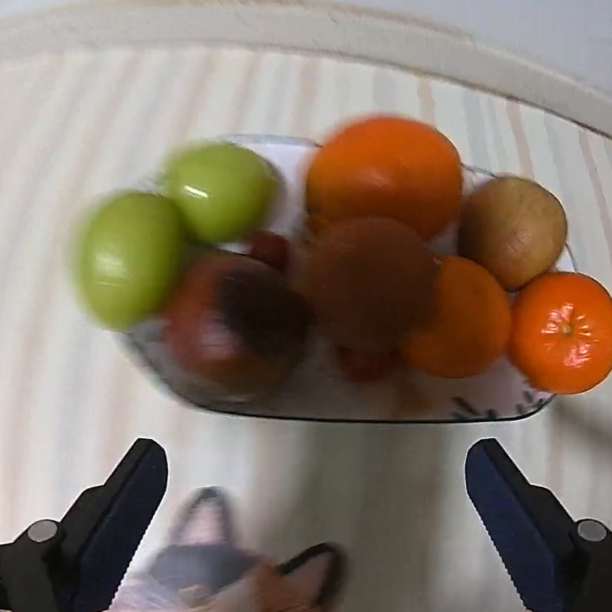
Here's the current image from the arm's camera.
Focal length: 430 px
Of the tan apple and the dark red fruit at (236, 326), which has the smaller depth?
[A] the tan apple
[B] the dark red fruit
[B]
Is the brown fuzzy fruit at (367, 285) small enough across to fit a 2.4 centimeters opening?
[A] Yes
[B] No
[B]
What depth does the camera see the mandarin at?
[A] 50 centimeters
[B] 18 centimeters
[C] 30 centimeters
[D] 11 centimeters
[B]
